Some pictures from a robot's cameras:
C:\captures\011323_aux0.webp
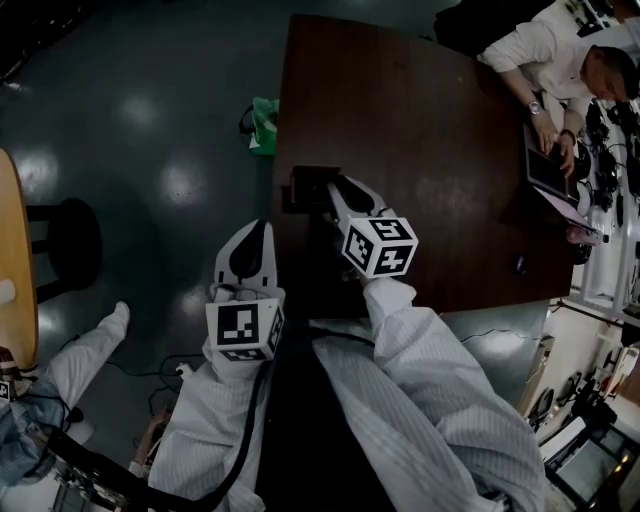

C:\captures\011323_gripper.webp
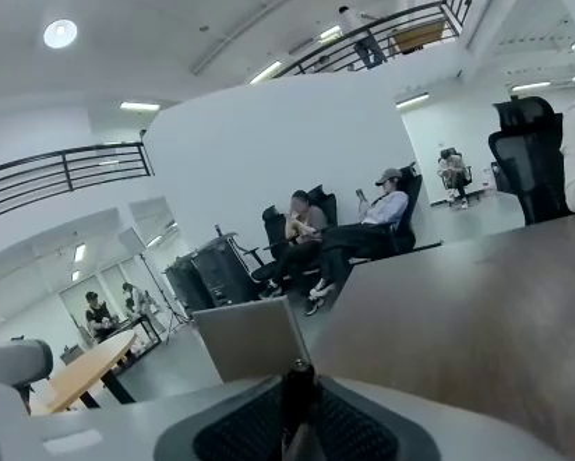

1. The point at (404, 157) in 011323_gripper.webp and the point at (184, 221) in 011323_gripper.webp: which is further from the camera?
The point at (184, 221) in 011323_gripper.webp
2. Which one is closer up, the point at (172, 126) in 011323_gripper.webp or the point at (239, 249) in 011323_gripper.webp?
The point at (239, 249) in 011323_gripper.webp
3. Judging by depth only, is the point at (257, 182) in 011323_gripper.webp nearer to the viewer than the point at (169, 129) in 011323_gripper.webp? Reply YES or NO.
YES
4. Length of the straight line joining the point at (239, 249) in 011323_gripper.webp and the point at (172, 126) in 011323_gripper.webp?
8.5 feet
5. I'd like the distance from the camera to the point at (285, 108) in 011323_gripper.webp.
8.3 feet
